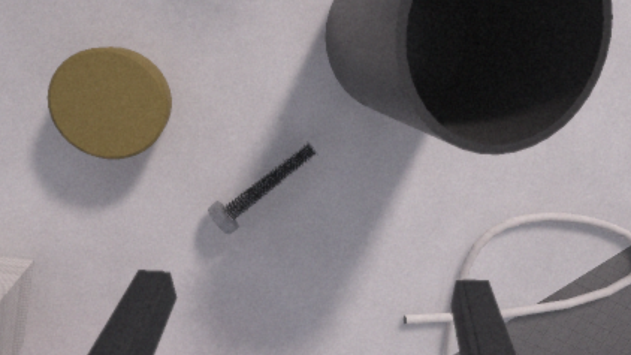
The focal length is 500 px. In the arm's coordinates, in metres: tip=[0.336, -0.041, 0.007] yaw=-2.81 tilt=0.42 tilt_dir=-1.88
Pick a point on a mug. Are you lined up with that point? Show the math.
Mug: at (483, 17)
Where the gripper would land: (273, 187)
Offset right in the picture: about 0.086 m
Offset up in the picture: about 0.075 m
Picture right, in the arm's axes = (cos(yaw), sin(yaw)) = (cos(-2.81), sin(-2.81)) = (-0.946, -0.326)
Picture up, in the arm's axes = (-sin(yaw), cos(yaw)) = (0.326, -0.946)
Move = offset right * picture right + offset up * picture up = 0.086 * (-0.946, -0.326) + 0.075 * (0.326, -0.946) = (-0.057, -0.099) m
Target = tip + move = (0.336, -0.041) + (-0.057, -0.099) = (0.279, -0.140) m
Length of the move = sqrt((-0.057)^2 + (-0.099)^2) = 0.114 m
Lined up (within 0.02 m)? 0.114 >= 0.02, so no
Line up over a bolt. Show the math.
Bolt: at (256, 190)
Where the gripper would land: (273, 187)
Offset right in the picture: about -0.008 m
Offset up in the picture: about 0.002 m
Picture right, in the arm's axes = (cos(yaw), sin(yaw)) = (cos(-2.81), sin(-2.81)) = (-0.946, -0.326)
Picture up, in the arm's axes = (-sin(yaw), cos(yaw)) = (0.326, -0.946)
Move = offset right * picture right + offset up * picture up = -0.008 * (-0.946, -0.326) + 0.002 * (0.326, -0.946) = (0.008, 0.001) m
Target = tip + move = (0.336, -0.041) + (0.008, 0.001) = (0.344, -0.040) m
Length of the move = sqrt(0.008^2 + 0.001^2) = 0.008 m
Already lined up (within 0.02 m)? 0.008 < 0.02, so yes
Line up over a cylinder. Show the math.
Cylinder: at (109, 102)
Where the gripper would land: (273, 187)
Offset right in the picture: about -0.061 m
Offset up in the picture: about 0.041 m
Picture right, in the arm's axes = (cos(yaw), sin(yaw)) = (cos(-2.81), sin(-2.81)) = (-0.946, -0.326)
Picture up, in the arm's axes = (-sin(yaw), cos(yaw)) = (0.326, -0.946)
Move = offset right * picture right + offset up * picture up = -0.061 * (-0.946, -0.326) + 0.041 * (0.326, -0.946) = (0.071, -0.019) m
Target = tip + move = (0.336, -0.041) + (0.071, -0.019) = (0.407, -0.060) m
Length of the move = sqrt(0.071^2 + (-0.019)^2) = 0.073 m
Already lined up (within 0.02 m)? 0.073 >= 0.02, so no
